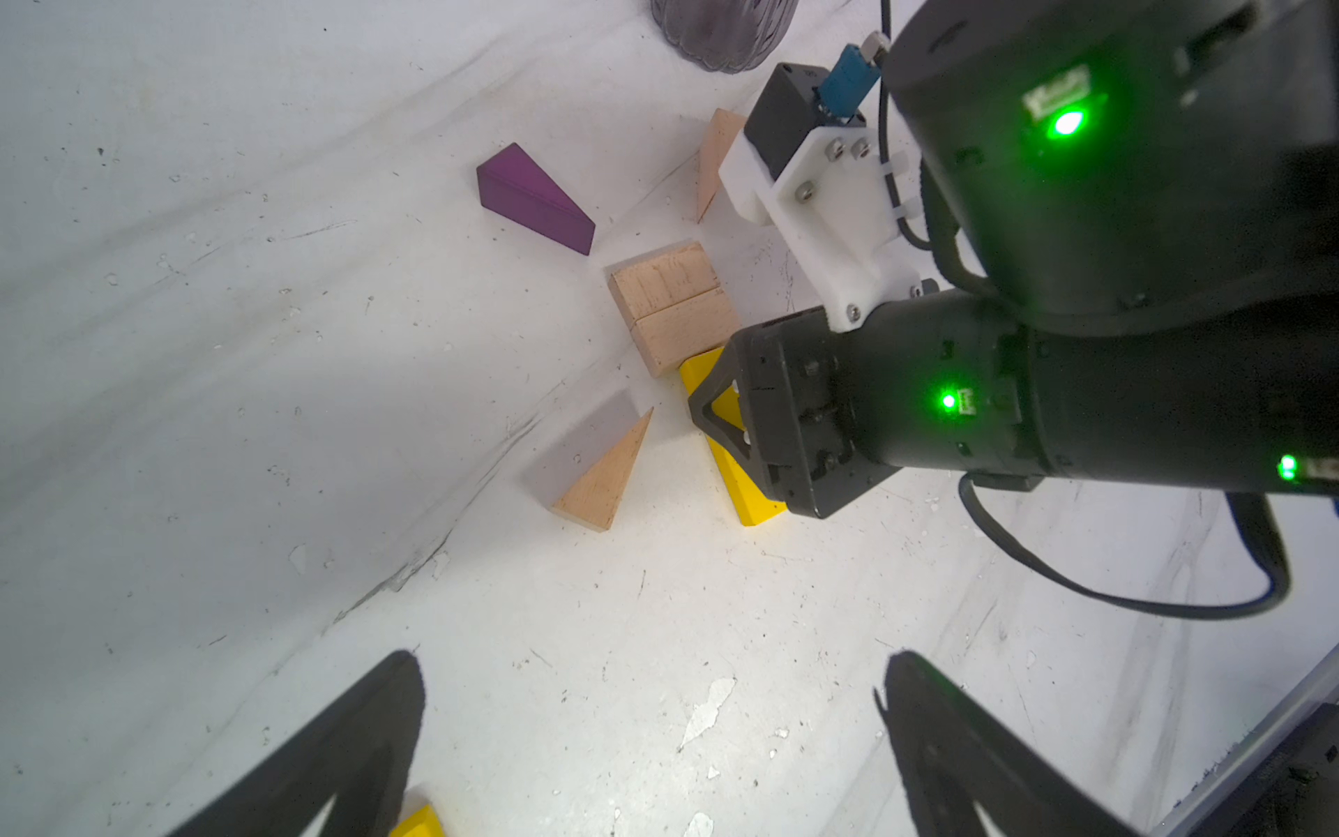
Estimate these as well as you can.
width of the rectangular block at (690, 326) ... 2.9 centimetres
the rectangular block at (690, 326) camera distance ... 25.9 centimetres
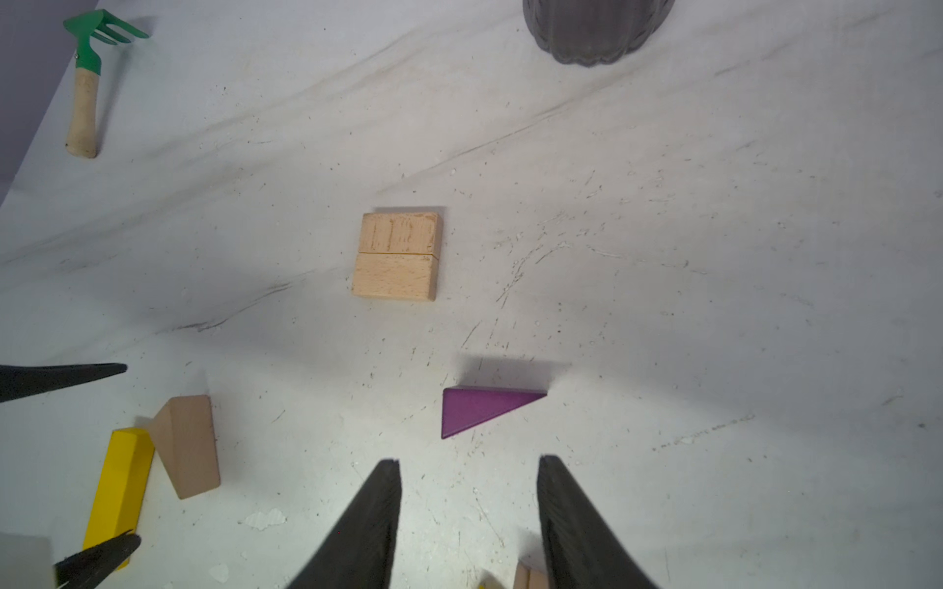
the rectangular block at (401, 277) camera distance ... 23.5 centimetres
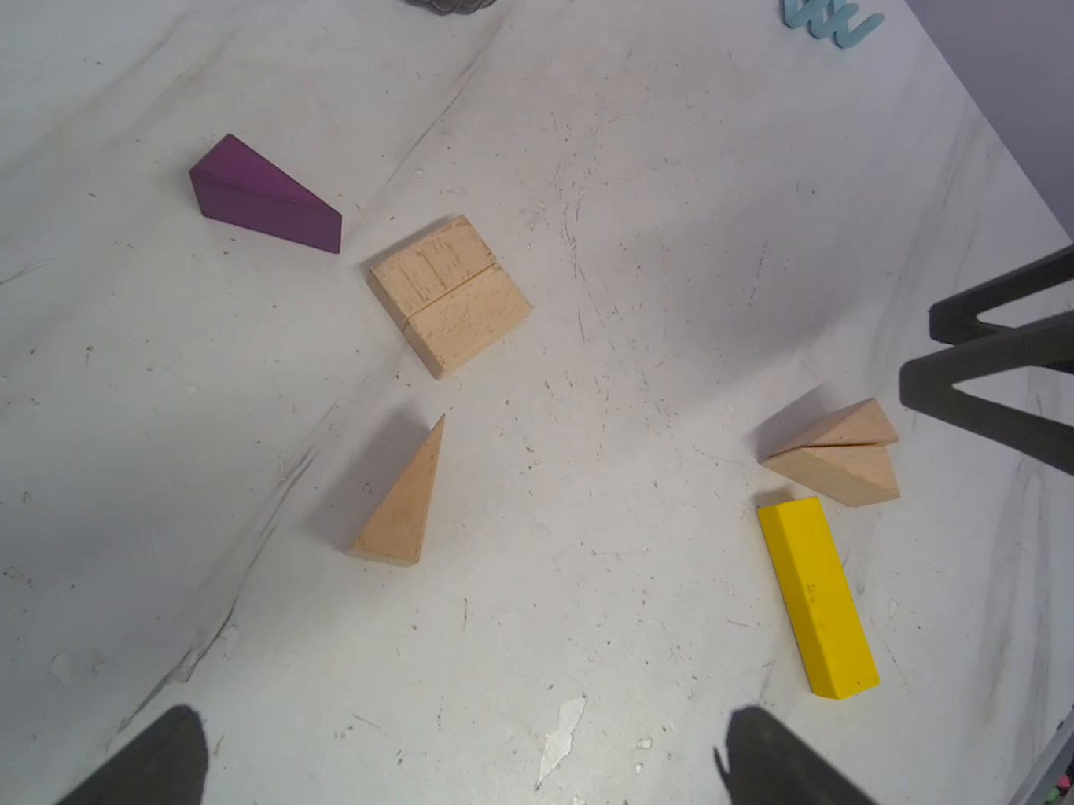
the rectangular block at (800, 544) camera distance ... 27.0 centimetres
